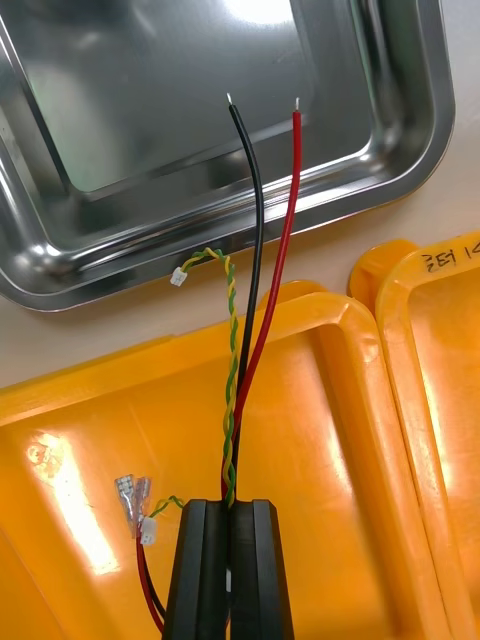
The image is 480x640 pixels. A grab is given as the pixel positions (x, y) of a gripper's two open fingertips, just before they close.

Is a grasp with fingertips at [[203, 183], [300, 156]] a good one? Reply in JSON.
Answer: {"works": false, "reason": "blocked"}

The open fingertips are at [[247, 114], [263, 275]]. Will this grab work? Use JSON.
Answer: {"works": true}

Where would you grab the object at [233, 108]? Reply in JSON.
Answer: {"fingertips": [[240, 106], [274, 273]]}

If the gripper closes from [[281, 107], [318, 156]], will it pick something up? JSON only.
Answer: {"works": true}

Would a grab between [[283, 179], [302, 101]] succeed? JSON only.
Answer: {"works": false, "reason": "finger_hits_object"}

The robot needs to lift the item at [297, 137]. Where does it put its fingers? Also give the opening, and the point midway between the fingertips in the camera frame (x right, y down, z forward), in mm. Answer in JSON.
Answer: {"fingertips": [[267, 149], [317, 155]], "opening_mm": 26, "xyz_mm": [32, -87, 204]}

